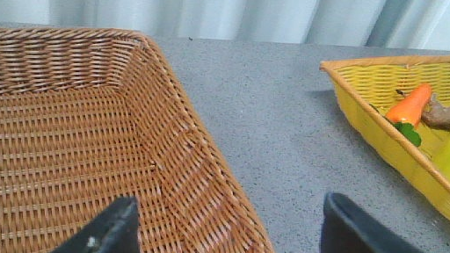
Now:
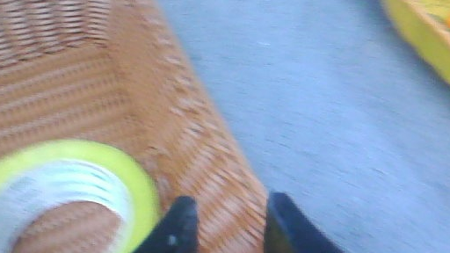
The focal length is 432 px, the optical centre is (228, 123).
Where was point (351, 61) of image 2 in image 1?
[309, 134]
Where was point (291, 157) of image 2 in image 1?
[259, 192]
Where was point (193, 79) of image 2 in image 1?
[193, 111]
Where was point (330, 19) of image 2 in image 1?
[295, 105]
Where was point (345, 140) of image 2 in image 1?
[303, 187]
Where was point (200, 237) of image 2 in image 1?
[184, 229]
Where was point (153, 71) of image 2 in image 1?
[160, 105]
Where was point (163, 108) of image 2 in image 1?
[164, 132]
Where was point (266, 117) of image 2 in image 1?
[241, 161]
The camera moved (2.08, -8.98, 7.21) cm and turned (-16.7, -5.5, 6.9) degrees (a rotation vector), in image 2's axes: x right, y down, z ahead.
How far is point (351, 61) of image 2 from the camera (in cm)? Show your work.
Same point in image 1: (309, 134)
Lens distortion: small
Corrected for the turn = (309, 134) rotated by (16.7, 5.5, -6.9) degrees = (350, -9)
Disparity in y = -9 − 61 = -70 px
Pixels from centre = -9 − 123 = -132 px
Depth = (focal length × move down − pixels from centre × move ahead) ÷ disparity = (432 × (-8.98) − (-132) × 7.21) ÷ (-70) = (-3879.36 − (-951.72)) ÷ (-70) = -2927.64 ÷ (-70) = 41.8 cm
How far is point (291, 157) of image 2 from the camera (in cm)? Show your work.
Same point in image 1: (259, 192)
Lens distortion: small
Corrected for the turn = (259, 192) rotated by (16.7, 5.5, -6.9) degrees = (302, 59)
Disparity in y = 59 − 157 = -98 px
Pixels from centre = 59 − 123 = -64 px
Depth = (focal length × move down − pixels from centre × move ahead) ÷ disparity = (432 × (-8.98) − (-64) × 7.21) ÷ (-98) = (-3879.36 − (-461.44)) ÷ (-98) = -3417.92 ÷ (-98) = 34.9 cm
